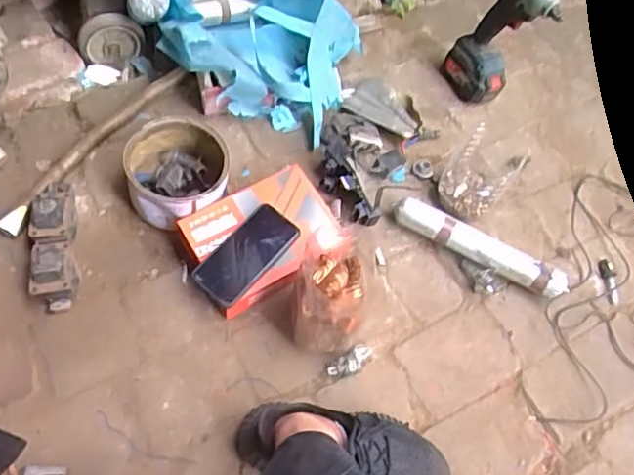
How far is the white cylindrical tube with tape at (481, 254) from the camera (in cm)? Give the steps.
Edges: (395, 206), (568, 292)
True size ≈ 30.6 cm
Apparent size = √((568 − 395)² + (292 − 206)²) = 193 px
Focal length ≈ 570 px
Depth = focal length × true size ÷ apparent size = 570 × 30.6 ÷ 193 = 90.4 cm
